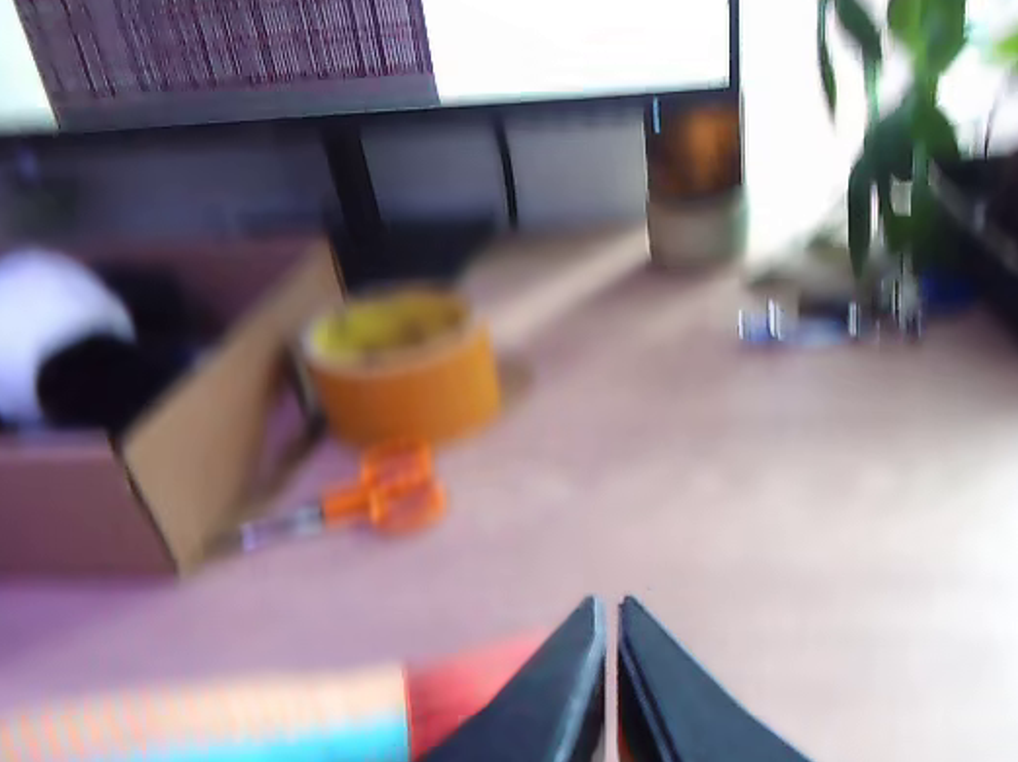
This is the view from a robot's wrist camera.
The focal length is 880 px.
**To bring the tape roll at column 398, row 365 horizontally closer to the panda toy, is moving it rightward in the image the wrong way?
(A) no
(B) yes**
B

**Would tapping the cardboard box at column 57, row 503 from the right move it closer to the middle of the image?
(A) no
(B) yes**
A

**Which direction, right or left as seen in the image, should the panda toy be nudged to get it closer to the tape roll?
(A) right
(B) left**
A

